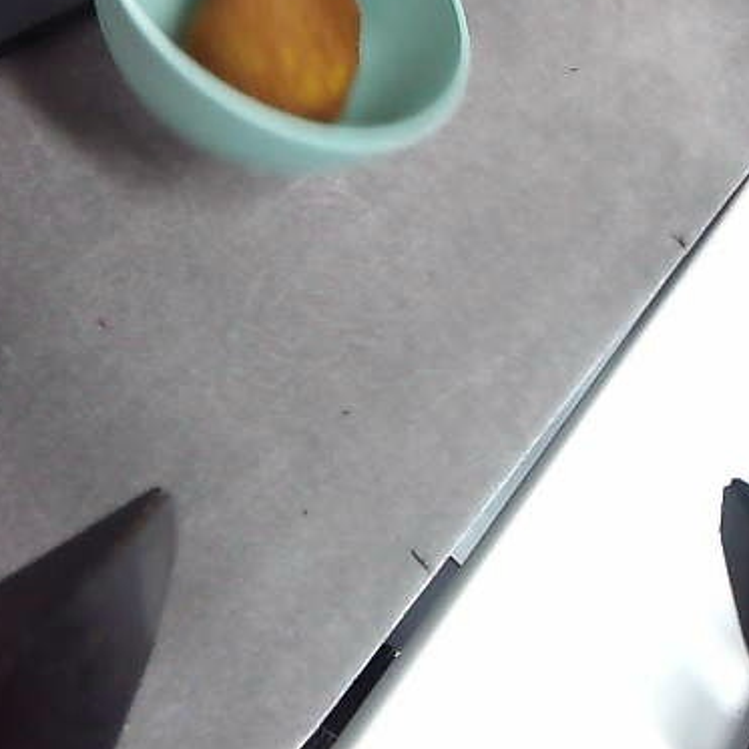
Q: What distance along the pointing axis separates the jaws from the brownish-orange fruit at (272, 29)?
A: About 22.7 cm, forward only.
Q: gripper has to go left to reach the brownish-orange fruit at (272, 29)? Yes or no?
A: Yes.
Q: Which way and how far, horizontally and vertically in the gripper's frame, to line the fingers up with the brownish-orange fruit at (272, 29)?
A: You'd move 6.4 cm to the left and 4.5 cm up.
